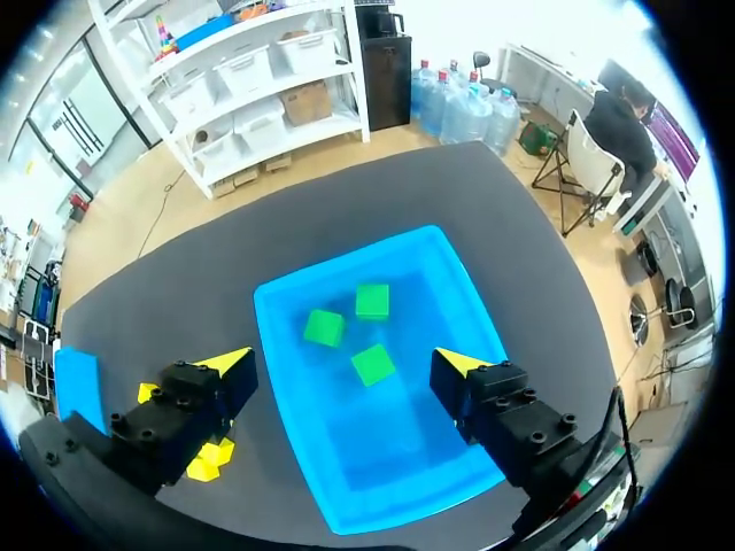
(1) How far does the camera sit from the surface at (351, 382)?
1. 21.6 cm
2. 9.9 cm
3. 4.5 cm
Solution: 1. 21.6 cm
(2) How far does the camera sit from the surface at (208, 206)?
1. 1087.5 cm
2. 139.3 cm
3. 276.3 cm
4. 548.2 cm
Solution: 2. 139.3 cm
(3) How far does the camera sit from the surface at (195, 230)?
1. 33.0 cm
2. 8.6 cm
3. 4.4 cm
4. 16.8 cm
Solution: 1. 33.0 cm
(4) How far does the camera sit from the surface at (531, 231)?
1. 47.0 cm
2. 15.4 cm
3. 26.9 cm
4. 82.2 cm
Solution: 3. 26.9 cm
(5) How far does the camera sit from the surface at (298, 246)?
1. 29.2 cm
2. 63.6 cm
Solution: 1. 29.2 cm
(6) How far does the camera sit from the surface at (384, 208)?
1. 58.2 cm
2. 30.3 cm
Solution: 2. 30.3 cm
